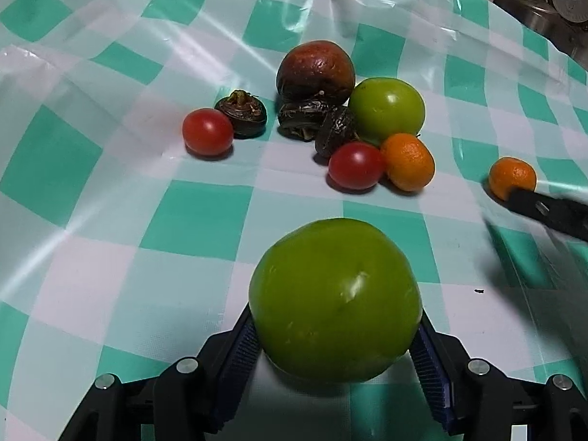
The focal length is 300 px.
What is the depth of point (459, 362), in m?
0.08
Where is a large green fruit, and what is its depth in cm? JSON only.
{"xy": [336, 301], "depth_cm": 7.8}
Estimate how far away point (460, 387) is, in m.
0.07
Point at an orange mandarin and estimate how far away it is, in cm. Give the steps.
Position in the image: (409, 161)
Edges: (384, 140), (427, 184)
Size in the image = sqrt((427 - 384)**2 + (184 - 140)**2) = 62 px
Real size ~ 4.1 cm
Distance = focal length * real size / size in the image = 300 * 4.1 / 62 = 19.8 cm
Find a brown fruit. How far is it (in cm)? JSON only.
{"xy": [316, 69], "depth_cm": 19.8}
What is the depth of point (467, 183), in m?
0.24
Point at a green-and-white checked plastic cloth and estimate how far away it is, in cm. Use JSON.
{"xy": [93, 204], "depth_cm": 13.6}
